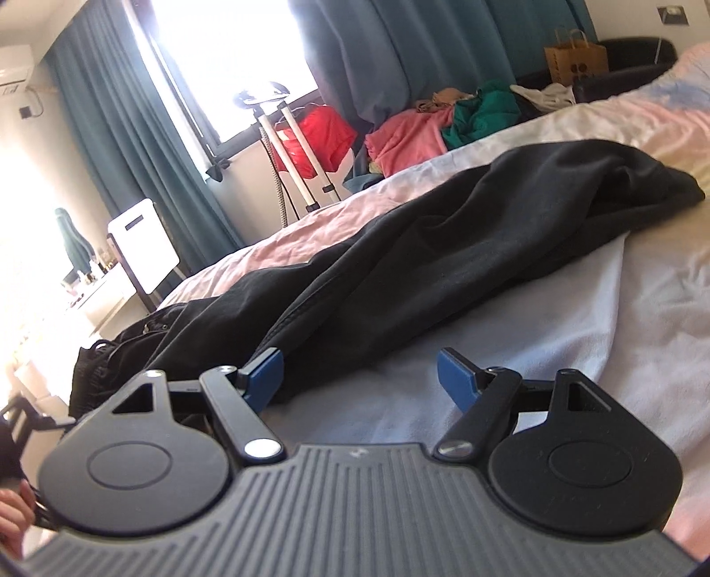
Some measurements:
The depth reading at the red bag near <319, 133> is 114.2 centimetres.
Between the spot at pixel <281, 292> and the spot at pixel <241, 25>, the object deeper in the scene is the spot at pixel <241, 25>.
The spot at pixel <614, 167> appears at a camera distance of 25.5 centimetres.
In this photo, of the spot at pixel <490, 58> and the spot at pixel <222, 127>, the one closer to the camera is the spot at pixel <490, 58>.
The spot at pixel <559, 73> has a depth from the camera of 105.0 centimetres.
